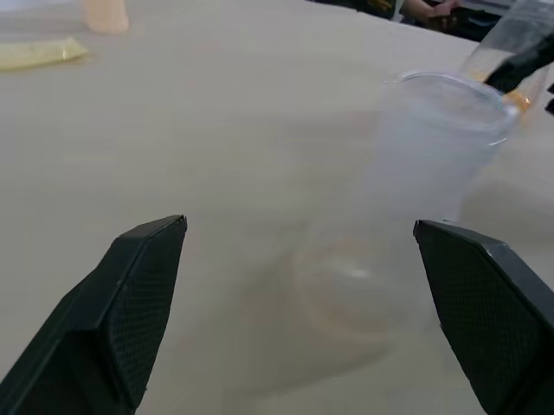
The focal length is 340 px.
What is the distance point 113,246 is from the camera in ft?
0.235

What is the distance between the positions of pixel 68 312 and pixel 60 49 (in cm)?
45.4

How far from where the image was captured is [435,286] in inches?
3.49

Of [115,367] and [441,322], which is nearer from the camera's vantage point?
[115,367]

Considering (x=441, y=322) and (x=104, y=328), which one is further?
(x=441, y=322)

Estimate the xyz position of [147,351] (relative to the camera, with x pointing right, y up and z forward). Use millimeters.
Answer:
(-27, -30, 71)

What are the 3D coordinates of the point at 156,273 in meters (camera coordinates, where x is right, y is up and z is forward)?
(-0.027, -0.014, 0.075)

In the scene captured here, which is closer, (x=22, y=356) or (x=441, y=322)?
(x=22, y=356)

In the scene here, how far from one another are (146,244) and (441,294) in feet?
0.235

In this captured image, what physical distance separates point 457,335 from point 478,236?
0.076 ft

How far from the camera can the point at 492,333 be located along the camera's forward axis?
66 mm

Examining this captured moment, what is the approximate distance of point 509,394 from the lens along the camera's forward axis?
0.204 feet

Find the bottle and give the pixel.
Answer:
(423, 174)

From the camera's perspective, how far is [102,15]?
18.76 inches

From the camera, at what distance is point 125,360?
6.2 centimetres

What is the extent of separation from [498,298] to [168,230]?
0.243ft

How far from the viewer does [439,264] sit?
8.8 centimetres

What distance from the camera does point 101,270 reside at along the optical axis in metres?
0.065
